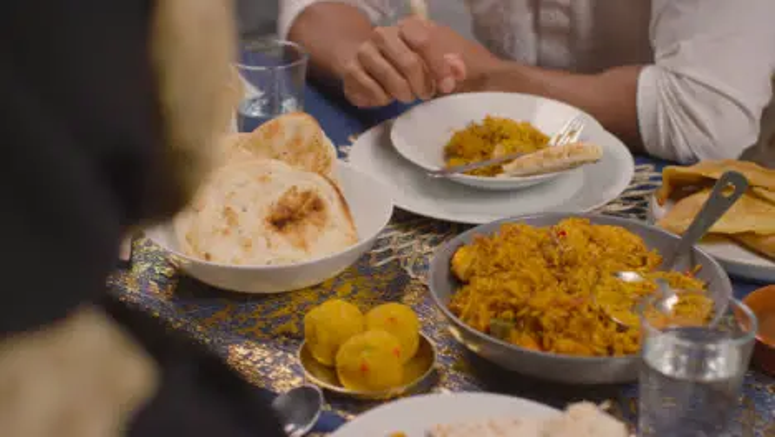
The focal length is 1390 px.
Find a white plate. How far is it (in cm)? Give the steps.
Position in the image: (492, 202)
Edge pixels: (350, 159), (625, 186)
Size in the image = sqrt((625 - 350)**2 + (186 - 159)**2) = 276 px
Physical size ~ 30.2 cm
Depth = focal length * physical size / size in the image = 1390 * 30.2 / 276 = 152.1 cm
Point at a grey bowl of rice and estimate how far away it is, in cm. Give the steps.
Position in the image: (555, 356)
Edge pixels: (442, 313), (727, 280)
Size in the image = sqrt((727 - 442)**2 + (313 - 280)**2) = 287 px
Physical size ~ 23.6 cm
Depth = focal length * physical size / size in the image = 1390 * 23.6 / 287 = 114.3 cm
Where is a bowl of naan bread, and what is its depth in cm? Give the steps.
Position in the image: (277, 212)
Edge pixels: (158, 244), (378, 182)
Size in the image = sqrt((378 - 158)**2 + (244 - 182)**2) = 229 px
Physical size ~ 21.5 cm
Depth = focal length * physical size / size in the image = 1390 * 21.5 / 229 = 130.5 cm
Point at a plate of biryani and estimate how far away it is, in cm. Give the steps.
Position in the image: (565, 293)
Edge pixels: (433, 297), (731, 287)
Size in the image = sqrt((731 - 433)**2 + (297 - 287)**2) = 298 px
Physical size ~ 26.1 cm
Depth = focal length * physical size / size in the image = 1390 * 26.1 / 298 = 121.7 cm
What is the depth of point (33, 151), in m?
0.673
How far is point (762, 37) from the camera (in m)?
1.659
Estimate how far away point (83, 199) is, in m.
0.685
